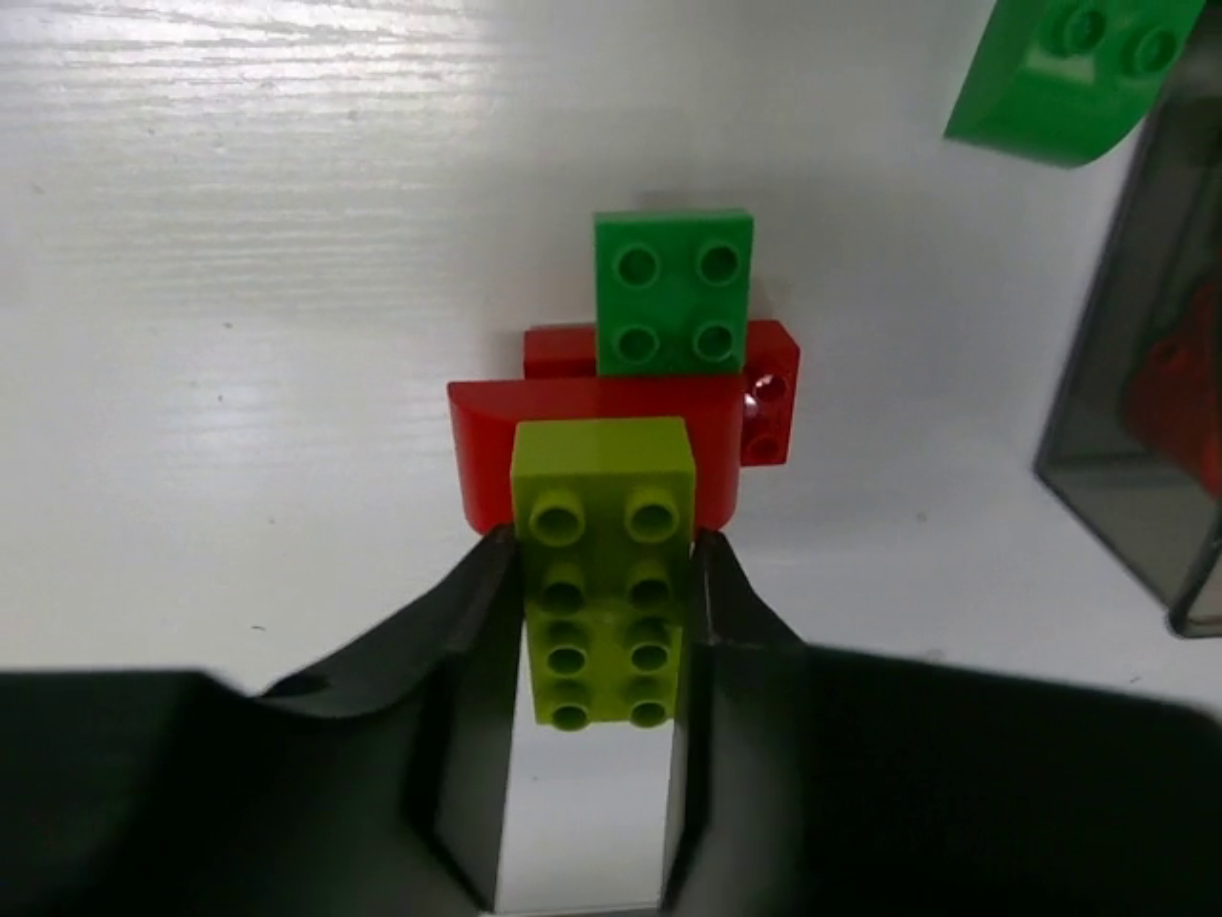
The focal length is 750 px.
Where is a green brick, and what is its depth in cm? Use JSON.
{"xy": [673, 272], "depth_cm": 14.8}
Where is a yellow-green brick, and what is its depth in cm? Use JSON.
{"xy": [604, 488], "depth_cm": 12.8}
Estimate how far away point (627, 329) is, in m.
0.152
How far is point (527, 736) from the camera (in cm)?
26.0
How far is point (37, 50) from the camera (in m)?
0.149
